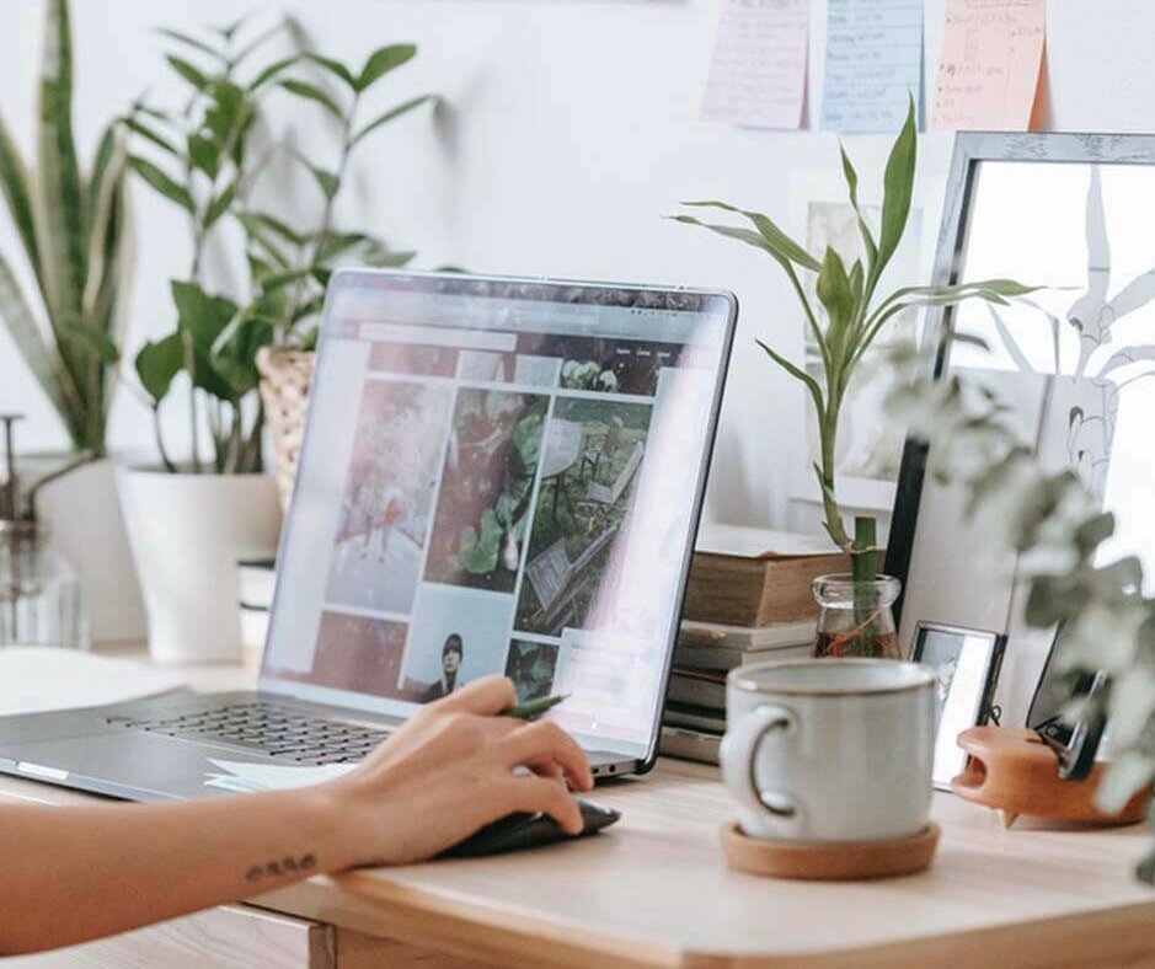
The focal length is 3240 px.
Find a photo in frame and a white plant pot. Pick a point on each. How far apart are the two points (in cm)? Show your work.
Photo in frame: pixel (958, 686), depth ≈ 184.4 cm
White plant pot: pixel (196, 555), depth ≈ 236.5 cm
Difference in the image plane ≈ 50.0 cm
Depth difference = 236.5 − 184.4 = 52.1 cm
Straight-line distance = √(difference in the image plane² + depth difference²) = √(50.0² + 52.1²) = 72.2 cm
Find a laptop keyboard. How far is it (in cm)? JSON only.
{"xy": [272, 733], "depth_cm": 192.9}
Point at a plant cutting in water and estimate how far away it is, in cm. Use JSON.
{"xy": [850, 325], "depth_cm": 189.2}
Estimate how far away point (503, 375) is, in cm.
199.1
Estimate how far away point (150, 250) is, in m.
2.653
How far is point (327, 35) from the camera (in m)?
2.442
